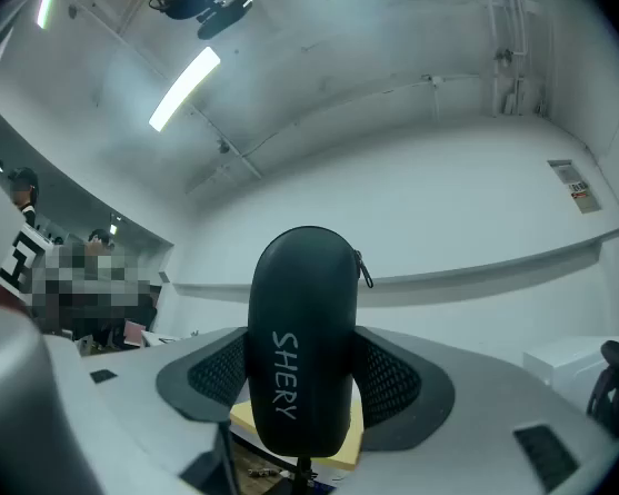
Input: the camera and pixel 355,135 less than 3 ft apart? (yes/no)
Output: No.
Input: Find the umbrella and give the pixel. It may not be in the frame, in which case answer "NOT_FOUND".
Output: NOT_FOUND
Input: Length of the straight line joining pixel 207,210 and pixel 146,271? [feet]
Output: Approx. 8.3 ft.
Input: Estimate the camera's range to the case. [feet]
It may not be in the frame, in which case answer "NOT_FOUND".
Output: Approx. 0.3 ft.
